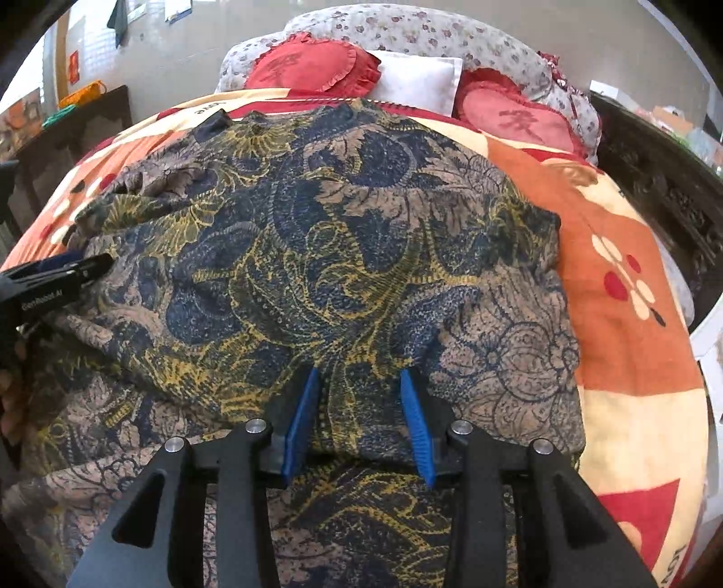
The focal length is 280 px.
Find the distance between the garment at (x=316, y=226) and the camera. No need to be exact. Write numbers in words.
Fourteen centimetres
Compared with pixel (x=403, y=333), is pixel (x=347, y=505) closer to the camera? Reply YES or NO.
YES
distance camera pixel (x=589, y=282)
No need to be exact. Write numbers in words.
Sixteen centimetres
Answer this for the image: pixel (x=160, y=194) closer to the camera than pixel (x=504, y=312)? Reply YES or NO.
NO
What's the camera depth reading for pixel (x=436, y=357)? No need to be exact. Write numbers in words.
Eleven centimetres
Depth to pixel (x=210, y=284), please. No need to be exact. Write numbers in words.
Thirteen centimetres
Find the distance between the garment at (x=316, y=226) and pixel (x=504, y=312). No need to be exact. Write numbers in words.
Ten centimetres
